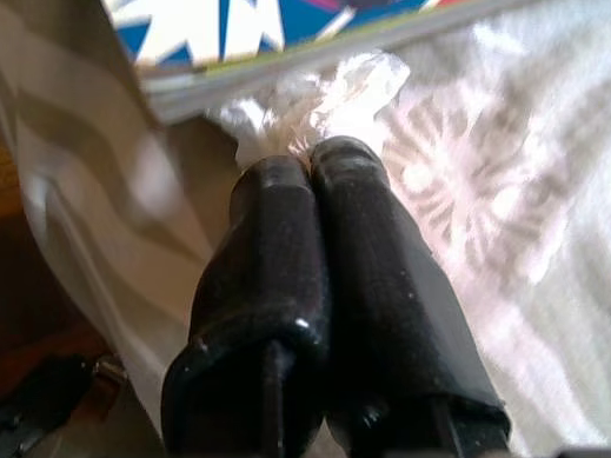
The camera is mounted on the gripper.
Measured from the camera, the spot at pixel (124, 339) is 11.1 cm away.
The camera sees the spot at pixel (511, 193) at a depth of 11.2 cm.
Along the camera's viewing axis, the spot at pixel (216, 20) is 8.0 cm out.
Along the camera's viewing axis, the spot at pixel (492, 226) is 10.9 cm out.
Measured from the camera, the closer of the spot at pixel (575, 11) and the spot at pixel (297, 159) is the spot at pixel (297, 159).
